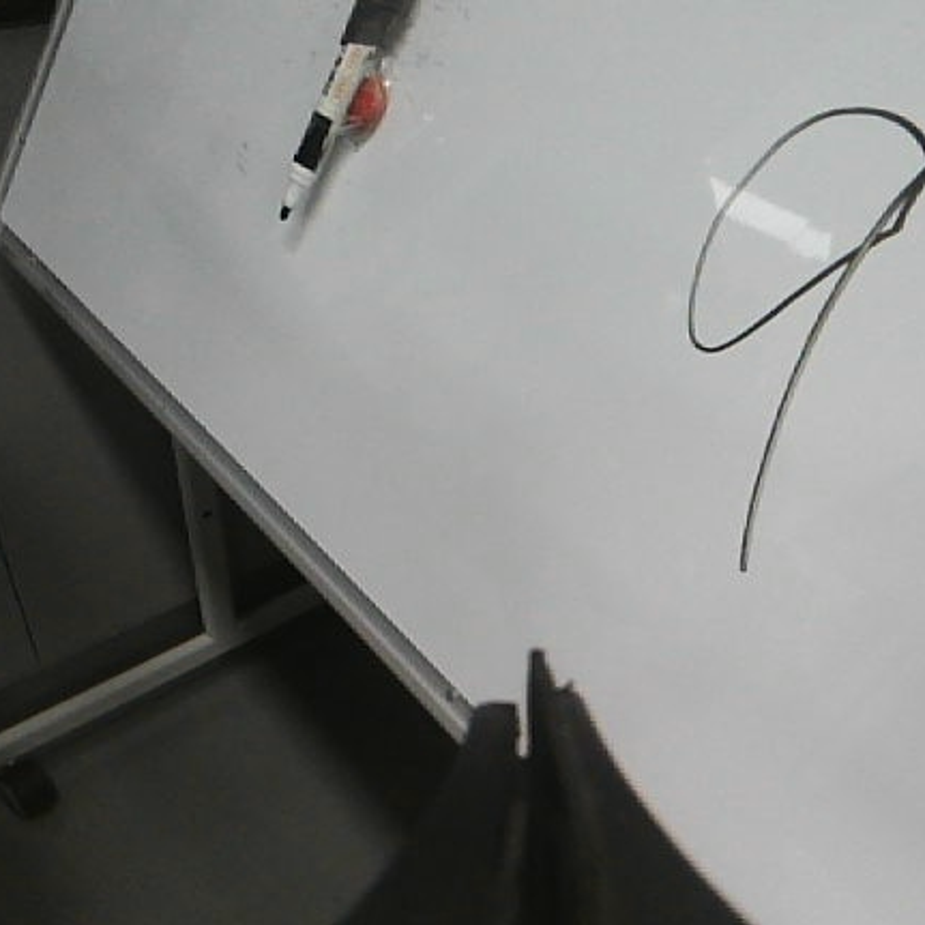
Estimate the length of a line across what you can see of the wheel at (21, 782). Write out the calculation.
True span ≈ 6.6 cm
Edges: (9, 764), (41, 812)
Span in pixels = √((41 - 9)² + (812 - 764)²) = 58 px
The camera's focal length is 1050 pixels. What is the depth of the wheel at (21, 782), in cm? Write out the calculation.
Depth = focal length × true span / span in pixels = 1050 × 6.6 / 58 = 119.5 cm
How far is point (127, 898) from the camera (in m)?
1.137
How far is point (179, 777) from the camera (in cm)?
124.9
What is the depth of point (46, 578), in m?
1.123
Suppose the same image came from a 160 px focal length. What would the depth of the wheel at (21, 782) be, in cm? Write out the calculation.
Depth = focal length × true span / span in pixels = 160 × 6.6 / 58 = 18.2 cm
